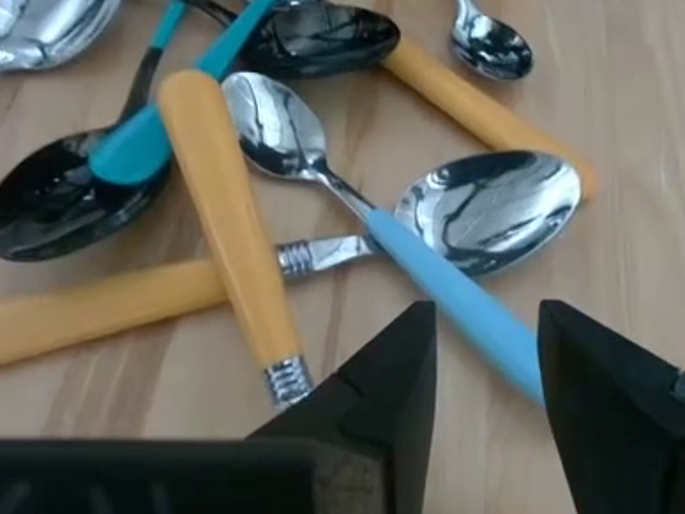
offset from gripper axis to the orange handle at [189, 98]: Left 8.2 cm / up 3.1 cm.
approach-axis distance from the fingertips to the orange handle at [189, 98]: 7.7 cm.
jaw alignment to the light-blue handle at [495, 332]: Right 0.8 cm / down 3.1 cm.
